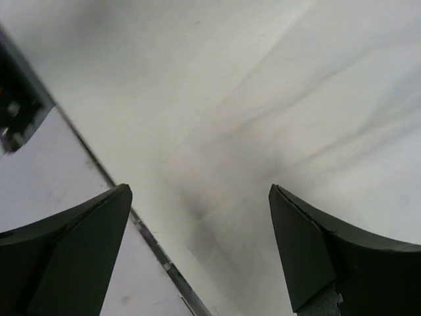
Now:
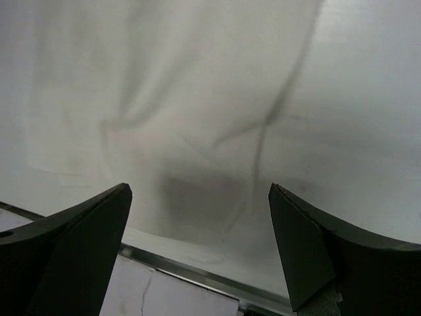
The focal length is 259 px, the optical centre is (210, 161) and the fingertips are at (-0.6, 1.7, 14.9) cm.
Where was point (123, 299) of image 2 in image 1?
[131, 293]
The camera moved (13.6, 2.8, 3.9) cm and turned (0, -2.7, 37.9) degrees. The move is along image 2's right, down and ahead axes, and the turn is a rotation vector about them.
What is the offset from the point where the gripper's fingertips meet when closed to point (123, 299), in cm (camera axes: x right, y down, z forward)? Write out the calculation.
Same point in image 1: (131, 293)
Lens distortion: small
With the camera's turn undone = (131, 293) rotated by (0, 2.7, -37.9) degrees = (240, 309)
Disparity in x = 240 − 123 = 117 px
Pixels from centre = 240 − 210 = 30 px
Depth = (focal length × move right − pixels from centre × move ahead) ÷ disparity = (259 × 13.6 − 30 × 3.9) ÷ 117 = (3522.4 − 117) ÷ 117 = 3405.4 ÷ 117 = 29.1 cm
Right of the camera ≈ -9.9 cm
Down from the camera ≈ 15.7 cm
From the fingertips = (right, down, depth) − fingertips = (-9.9, 15.7, 29.1) − (-0.6, 1.7, 14.9) = (-9.3, 14.0, 14.2) cm
If I closed now, would that point be between the fingertips? no
